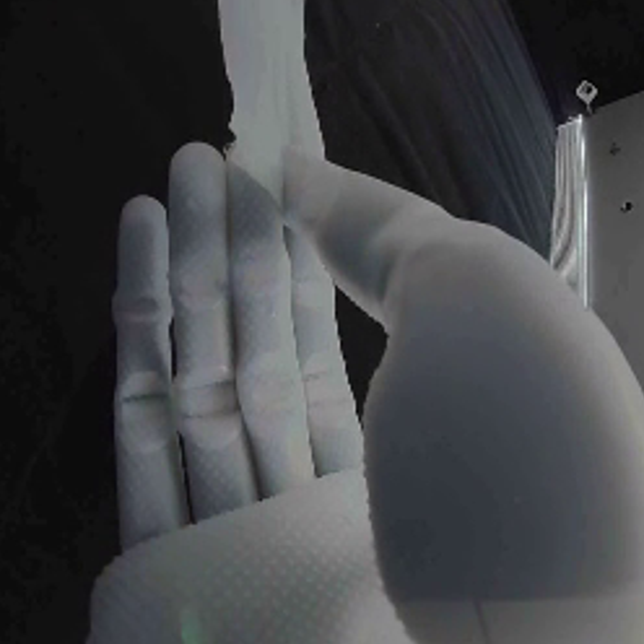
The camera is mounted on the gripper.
How far away does the surface at (388, 99) sit from the point where this was shot? In millimetres, please. -> 829
What's the range from the camera to the surface at (437, 50)? In millimetres, please. -> 1024
Measured from the camera, is the surface at (76, 245) farther than the surface at (619, 27)? Yes or no? -> no
Is the surface at (120, 162) at less than 300 mm from the camera? Yes or no? -> no
